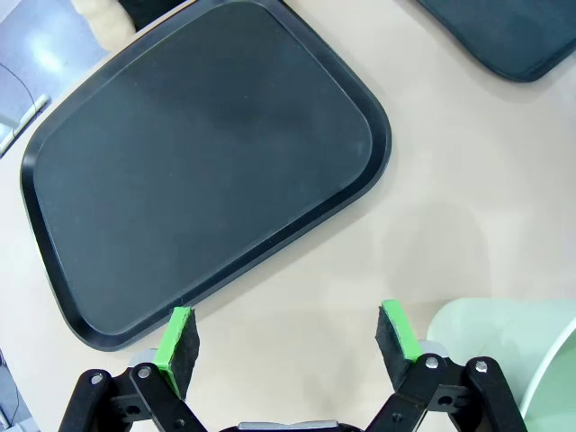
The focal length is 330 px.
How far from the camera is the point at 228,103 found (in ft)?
0.900

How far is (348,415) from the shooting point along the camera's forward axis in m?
0.234

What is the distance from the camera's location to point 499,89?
25.2 cm

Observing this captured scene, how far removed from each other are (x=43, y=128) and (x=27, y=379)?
30.2cm

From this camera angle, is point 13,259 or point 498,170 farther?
point 13,259

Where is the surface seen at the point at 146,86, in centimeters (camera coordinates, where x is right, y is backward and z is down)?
(-14.1, -28.7, -13.6)

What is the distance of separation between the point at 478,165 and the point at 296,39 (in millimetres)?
202

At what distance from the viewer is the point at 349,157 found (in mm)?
256

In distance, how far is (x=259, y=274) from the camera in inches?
10.07

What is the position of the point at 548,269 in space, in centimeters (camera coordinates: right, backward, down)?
(24.1, -22.8, 4.3)

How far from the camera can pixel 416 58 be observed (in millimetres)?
264

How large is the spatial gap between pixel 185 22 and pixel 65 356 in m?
0.379

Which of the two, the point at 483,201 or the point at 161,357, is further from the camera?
the point at 483,201

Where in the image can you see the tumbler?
(504, 346)

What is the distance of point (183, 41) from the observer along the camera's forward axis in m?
0.289

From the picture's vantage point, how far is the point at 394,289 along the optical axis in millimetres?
243

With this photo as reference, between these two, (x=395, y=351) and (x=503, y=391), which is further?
(x=395, y=351)

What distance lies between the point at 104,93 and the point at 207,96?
12.6cm
